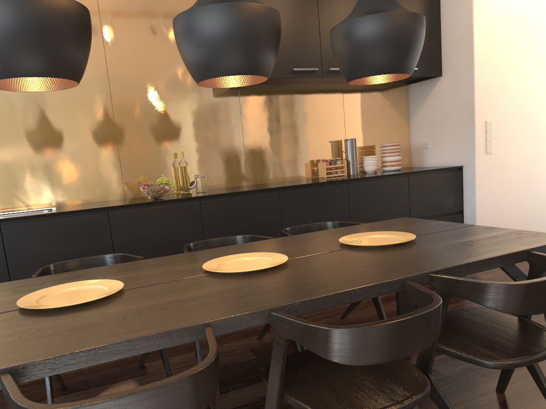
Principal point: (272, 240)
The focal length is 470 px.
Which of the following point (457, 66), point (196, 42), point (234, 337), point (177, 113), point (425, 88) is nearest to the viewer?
point (196, 42)

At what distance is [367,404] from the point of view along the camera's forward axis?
1351 mm

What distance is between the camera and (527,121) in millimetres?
4453

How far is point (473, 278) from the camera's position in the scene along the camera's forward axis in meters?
3.86

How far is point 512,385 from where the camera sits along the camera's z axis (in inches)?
84.2

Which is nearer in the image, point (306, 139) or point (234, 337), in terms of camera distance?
point (234, 337)

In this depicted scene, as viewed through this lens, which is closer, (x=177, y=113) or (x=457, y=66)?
(x=177, y=113)

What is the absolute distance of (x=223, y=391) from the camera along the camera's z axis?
7.60 feet

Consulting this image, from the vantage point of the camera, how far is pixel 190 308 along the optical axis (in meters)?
1.43

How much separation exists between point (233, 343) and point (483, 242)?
1595 millimetres

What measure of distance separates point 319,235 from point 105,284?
3.85 ft

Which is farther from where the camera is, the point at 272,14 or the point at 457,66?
the point at 457,66

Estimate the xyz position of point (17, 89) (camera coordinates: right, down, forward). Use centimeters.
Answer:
(-89, -52, 165)

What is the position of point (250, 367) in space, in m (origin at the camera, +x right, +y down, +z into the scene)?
(-0.12, 0.69, 2.56)

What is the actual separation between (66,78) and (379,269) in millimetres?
1231

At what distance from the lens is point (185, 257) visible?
7.35 ft

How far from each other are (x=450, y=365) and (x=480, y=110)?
2713 mm

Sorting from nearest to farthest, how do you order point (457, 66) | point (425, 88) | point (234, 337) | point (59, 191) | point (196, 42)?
1. point (196, 42)
2. point (234, 337)
3. point (59, 191)
4. point (457, 66)
5. point (425, 88)

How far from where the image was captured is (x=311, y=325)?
1.23m

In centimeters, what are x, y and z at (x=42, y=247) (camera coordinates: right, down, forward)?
(-145, 5, 297)

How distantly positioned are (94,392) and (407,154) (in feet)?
12.6

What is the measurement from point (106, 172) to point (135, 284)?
2.21 meters

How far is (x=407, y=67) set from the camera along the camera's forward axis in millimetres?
1991
